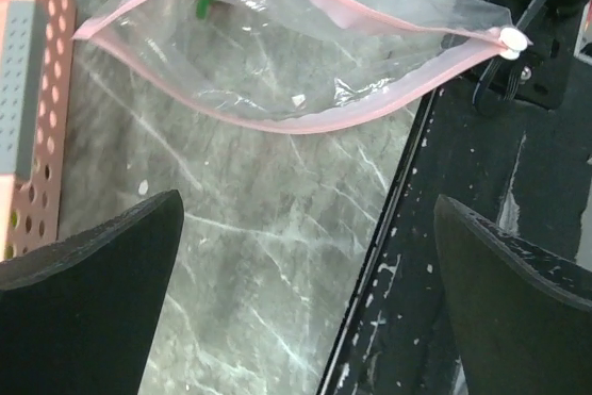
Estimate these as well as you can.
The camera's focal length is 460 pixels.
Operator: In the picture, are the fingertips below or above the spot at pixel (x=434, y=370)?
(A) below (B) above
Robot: (B)
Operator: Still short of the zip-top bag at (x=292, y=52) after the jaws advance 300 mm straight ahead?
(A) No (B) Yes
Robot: (A)
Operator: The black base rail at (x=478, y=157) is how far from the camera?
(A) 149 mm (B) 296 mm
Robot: (B)
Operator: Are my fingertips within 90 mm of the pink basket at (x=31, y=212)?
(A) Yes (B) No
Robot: (B)
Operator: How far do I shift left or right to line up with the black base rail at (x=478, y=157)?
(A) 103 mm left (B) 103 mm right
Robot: (B)
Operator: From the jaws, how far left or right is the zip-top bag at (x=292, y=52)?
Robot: 18 mm left
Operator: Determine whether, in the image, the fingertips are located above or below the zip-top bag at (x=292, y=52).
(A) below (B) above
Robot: (A)
